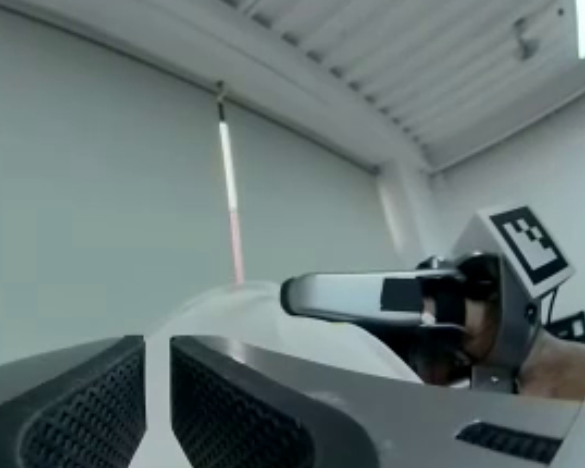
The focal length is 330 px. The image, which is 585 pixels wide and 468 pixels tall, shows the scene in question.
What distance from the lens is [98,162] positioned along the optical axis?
962 millimetres

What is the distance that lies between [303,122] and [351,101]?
38.9cm

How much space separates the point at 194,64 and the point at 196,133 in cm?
40.3

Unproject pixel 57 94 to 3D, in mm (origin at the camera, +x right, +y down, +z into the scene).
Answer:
(-799, -493, 882)

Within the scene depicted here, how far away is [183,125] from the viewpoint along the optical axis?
53.21 inches

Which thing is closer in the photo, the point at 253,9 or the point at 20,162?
the point at 20,162

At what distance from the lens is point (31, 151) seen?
76.8cm

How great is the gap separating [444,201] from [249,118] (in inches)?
96.16

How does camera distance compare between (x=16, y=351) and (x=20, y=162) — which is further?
(x=20, y=162)

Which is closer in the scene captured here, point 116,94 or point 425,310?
point 425,310

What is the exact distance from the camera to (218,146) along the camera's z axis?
1.486m

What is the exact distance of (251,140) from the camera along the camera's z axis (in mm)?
1703

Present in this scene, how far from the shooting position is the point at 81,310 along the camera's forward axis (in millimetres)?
804

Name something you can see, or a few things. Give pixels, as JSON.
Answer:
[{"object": "white cushion", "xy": [246, 316]}]

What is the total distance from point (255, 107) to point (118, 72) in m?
0.868

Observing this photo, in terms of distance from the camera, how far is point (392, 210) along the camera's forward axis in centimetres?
278.8

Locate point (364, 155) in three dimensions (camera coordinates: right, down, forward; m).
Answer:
(0.581, -0.599, 2.710)

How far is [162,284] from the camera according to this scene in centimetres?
104.7
